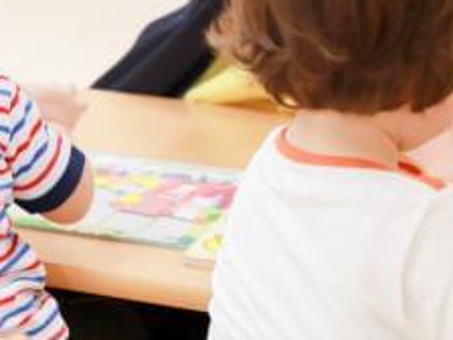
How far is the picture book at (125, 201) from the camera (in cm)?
210.4
